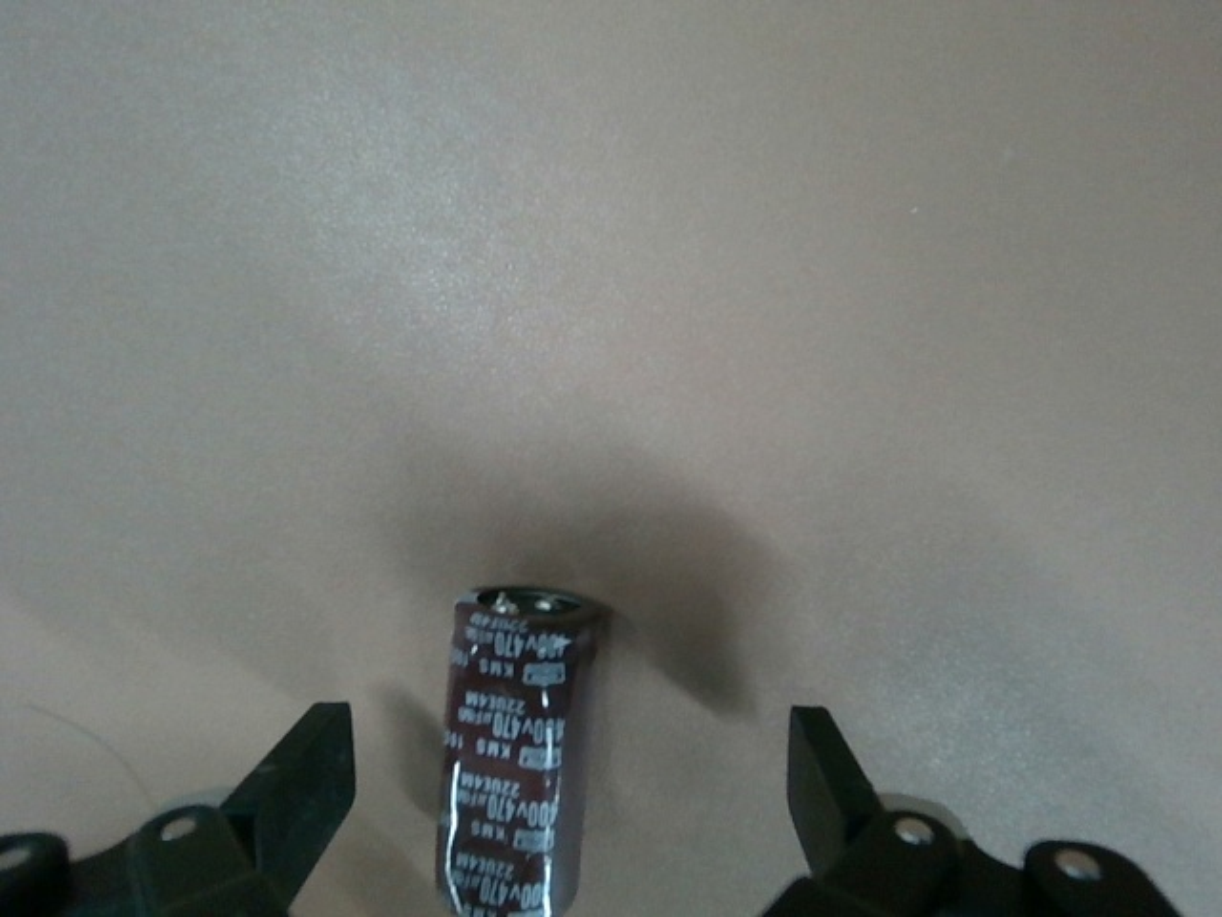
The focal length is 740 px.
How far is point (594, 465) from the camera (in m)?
0.16
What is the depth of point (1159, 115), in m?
0.15
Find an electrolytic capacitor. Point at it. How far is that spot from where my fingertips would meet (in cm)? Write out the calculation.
Where the fingertips would meet: at (570, 746), depth ≈ 16.4 cm
Electrolytic capacitor: at (512, 746), depth ≈ 14.1 cm
Forward = object depth − fingertip depth = 14.1 − 16.4 = -2.3 cm
Right of the fingertips ≈ -1.0 cm
Down from the fingertips ≈ -0.9 cm
Distance = √(forward² + right² + down²) = √((-2.3)² + (-1.0)² + (-0.9)²) = 2.7 cm
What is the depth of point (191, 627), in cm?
16.6
